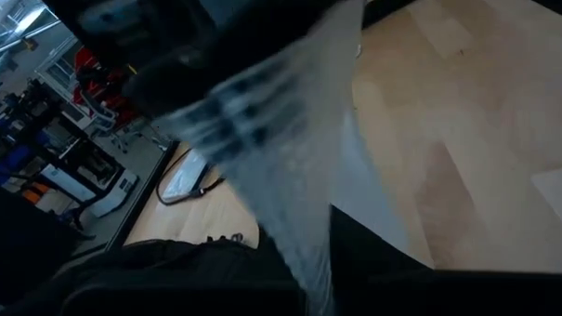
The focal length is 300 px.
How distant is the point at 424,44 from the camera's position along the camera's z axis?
464mm

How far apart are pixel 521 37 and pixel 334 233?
418mm

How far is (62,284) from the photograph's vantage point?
1.239ft

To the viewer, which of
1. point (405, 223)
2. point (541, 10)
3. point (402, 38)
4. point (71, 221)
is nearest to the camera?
point (405, 223)

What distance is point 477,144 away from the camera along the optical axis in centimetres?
28.6

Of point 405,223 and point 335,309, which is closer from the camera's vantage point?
point 335,309

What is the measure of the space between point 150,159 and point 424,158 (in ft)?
12.918

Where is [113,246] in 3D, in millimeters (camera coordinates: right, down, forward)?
(-311, 165, 551)

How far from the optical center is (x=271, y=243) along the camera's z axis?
0.223ft

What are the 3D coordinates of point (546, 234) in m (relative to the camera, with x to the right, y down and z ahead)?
(0.183, 0.053, 0.204)

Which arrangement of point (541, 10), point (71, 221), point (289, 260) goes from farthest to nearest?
point (71, 221) > point (541, 10) > point (289, 260)

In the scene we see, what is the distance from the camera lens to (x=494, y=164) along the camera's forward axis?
0.262 meters

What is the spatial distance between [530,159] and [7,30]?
215.66 inches

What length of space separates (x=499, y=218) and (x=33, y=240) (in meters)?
3.859

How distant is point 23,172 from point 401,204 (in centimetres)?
421.5

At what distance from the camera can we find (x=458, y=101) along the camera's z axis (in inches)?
13.33

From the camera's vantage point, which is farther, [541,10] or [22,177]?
[22,177]

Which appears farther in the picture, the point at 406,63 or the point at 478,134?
the point at 406,63

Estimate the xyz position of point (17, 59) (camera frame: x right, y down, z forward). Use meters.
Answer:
(-3.441, -1.278, 3.884)

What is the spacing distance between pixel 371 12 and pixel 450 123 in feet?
1.366

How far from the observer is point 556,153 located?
239mm

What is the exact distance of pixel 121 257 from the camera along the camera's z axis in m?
0.394

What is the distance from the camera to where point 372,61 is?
20.32 inches
